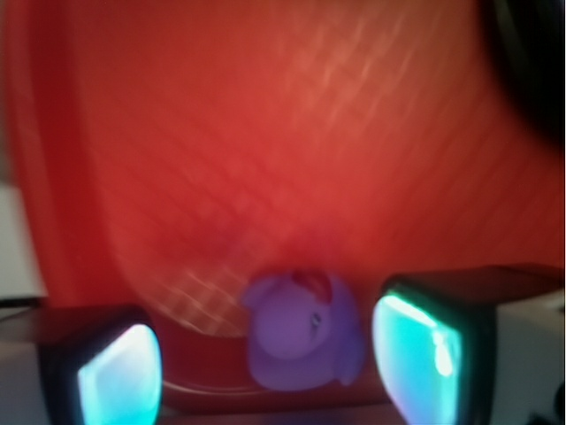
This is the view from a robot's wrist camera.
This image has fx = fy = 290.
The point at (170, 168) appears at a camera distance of 10.0 centimeters.
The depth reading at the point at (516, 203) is 9.4 centimeters.
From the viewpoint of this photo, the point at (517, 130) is 9.0 centimeters away.
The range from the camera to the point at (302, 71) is 9.3 centimeters.
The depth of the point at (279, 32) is 9.2 centimeters.
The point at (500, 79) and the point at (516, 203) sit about 4.2 centimeters from each other.
